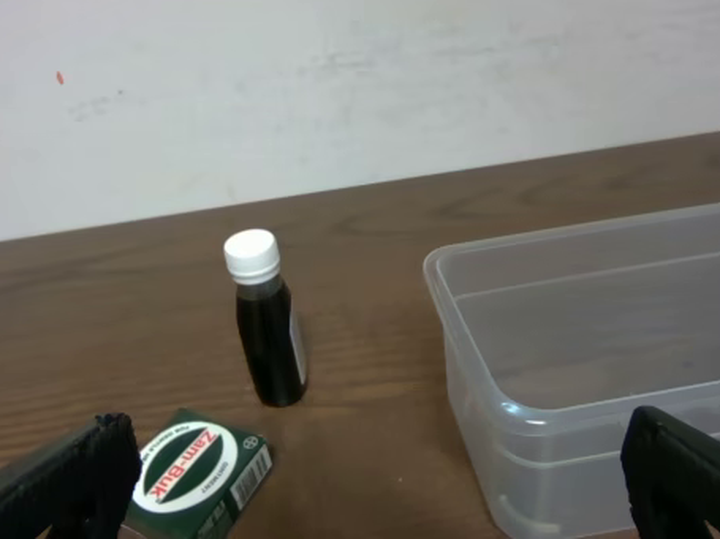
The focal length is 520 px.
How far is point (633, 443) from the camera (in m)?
0.09
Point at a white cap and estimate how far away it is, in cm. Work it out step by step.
Position in the image: (249, 247)
Opposite edges: (245, 230), (258, 281)
Span in the image = sqrt((258 - 245)^2 + (281 - 230)^2) = 53 px
Physical span: about 3.2 cm
Distance from the camera = focal length * physical span / span in the image = 520 * 3.2 / 53 = 31.4 cm
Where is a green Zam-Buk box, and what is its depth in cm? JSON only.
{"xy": [208, 462], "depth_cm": 27.9}
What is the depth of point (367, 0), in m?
0.53
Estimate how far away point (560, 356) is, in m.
0.35
